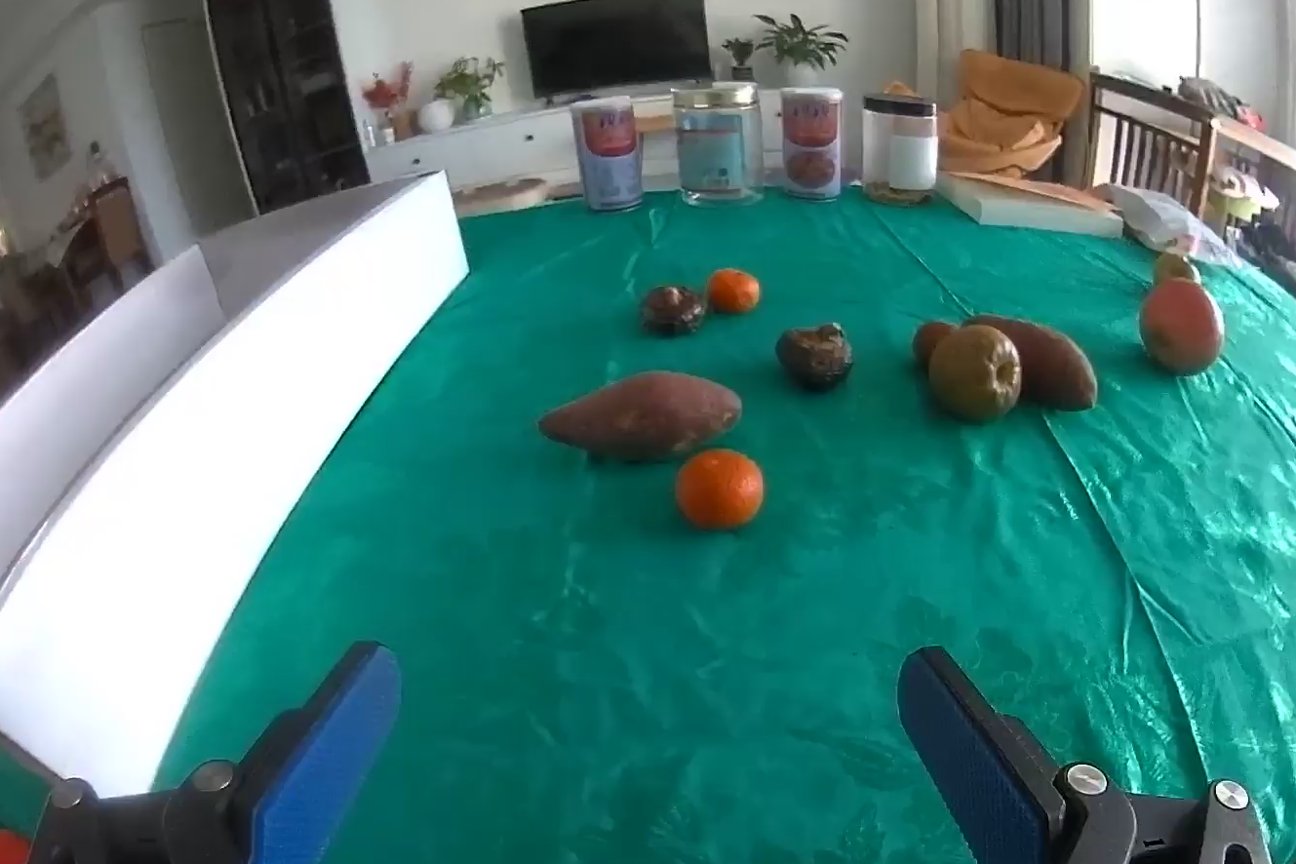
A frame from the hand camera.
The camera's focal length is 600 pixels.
Can I get the width of the small round orange tangerine located at (715, 484)? I need it in cm. Roughly is fine.
3
How far is the small round orange tangerine located at (715, 484) from where the picture was taken? I need it in cm. Roughly is fine.
23
